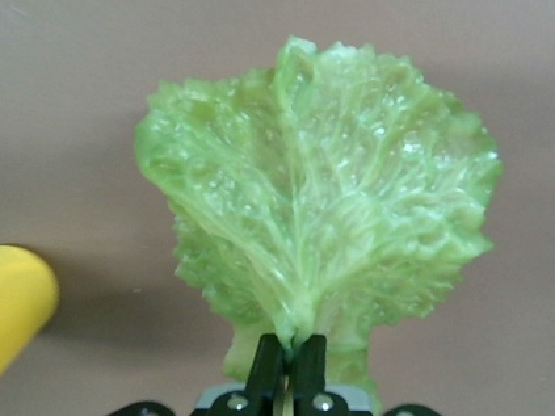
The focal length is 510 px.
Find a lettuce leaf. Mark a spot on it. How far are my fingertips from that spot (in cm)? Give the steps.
Where the fingertips would meet: pixel (295, 366), depth ≈ 16.4 cm
Lettuce leaf: pixel (319, 200), depth ≈ 15.2 cm
Ahead = object depth - fingertip depth = 15.2 - 16.4 = -1.2 cm
Right of the fingertips ≈ 0.8 cm
Down from the fingertips ≈ -5.4 cm
Total distance = √(ahead² + right² + down²) = √((-1.2)² + 0.8² + (-5.4)²) = 5.6 cm
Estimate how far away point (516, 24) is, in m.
0.231
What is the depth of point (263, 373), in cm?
13.4
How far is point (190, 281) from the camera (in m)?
0.168
